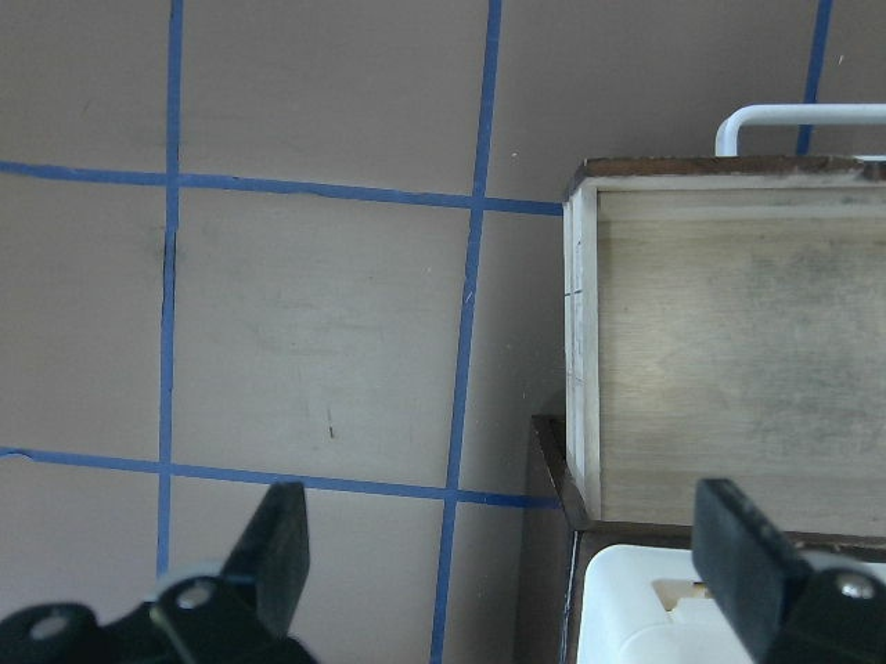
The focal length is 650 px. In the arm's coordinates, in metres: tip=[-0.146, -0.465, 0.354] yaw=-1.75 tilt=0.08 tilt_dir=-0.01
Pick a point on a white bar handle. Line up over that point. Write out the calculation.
White bar handle: pixel (764, 114)
Where the gripper would land: (485, 323)
Offset right in the picture ≈ 0.151 m
Offset up in the picture ≈ 0.129 m
Picture right, in the arm's axes = (cos(yaw), sin(yaw)) = (cos(-1.75), sin(-1.75)) = (-0.178, -0.984)
Picture up, in the arm's axes = (-sin(yaw), cos(yaw)) = (0.984, -0.178)
Move = offset right * picture right + offset up * picture up = 0.151 * (-0.178, -0.984) + 0.129 * (0.984, -0.178) = (0.100, -0.172) m
Goal = tip + move = (-0.146, -0.465) + (0.100, -0.172) = (-0.046, -0.637) m
Distance to move = sqrt(0.100^2 + (-0.172)^2) = 0.199 m
Lined up already (within 0.02 m)? 0.199 >= 0.02, so no
